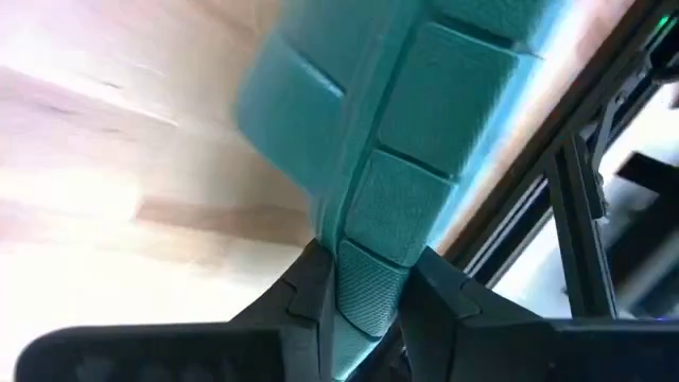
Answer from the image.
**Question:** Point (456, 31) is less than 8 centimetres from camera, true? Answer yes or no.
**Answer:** yes

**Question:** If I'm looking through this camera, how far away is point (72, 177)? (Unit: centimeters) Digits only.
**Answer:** 14.2

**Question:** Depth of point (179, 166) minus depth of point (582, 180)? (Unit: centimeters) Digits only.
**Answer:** -8.3

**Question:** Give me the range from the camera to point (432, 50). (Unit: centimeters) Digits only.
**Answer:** 7.0

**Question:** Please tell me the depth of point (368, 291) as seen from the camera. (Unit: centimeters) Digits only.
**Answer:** 8.8

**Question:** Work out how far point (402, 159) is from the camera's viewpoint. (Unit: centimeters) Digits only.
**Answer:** 7.9

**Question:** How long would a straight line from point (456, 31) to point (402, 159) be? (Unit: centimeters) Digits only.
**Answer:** 2.8

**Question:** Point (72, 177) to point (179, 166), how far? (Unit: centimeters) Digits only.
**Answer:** 4.1

